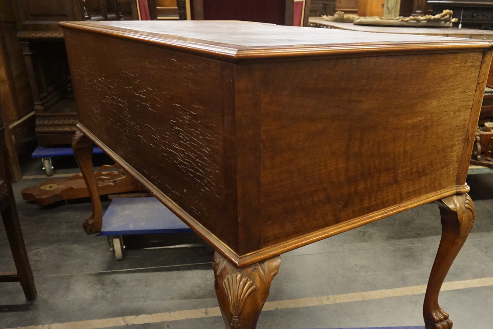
Operator: What is the depth separation between pixel <277, 107> and pixel <379, 146>, the farther of the two? Round it.
Robot: Roughly 1 ft.
Operator: Give me the direct distance from pixel <239, 235> to the wooden table top at <269, 37>. Round it.
Robot: approx 2 ft
Operator: is pixel <239, 235> further away than 10 ft from cam
Robot: no
Operator: For this image, determine the depth of the wooden table top at <269, 37>. Round it.
Robot: Close to 6 ft.
Operator: How much distance separates the camera from pixel <258, 83>? Round it.
Robot: It's about 4 ft away.
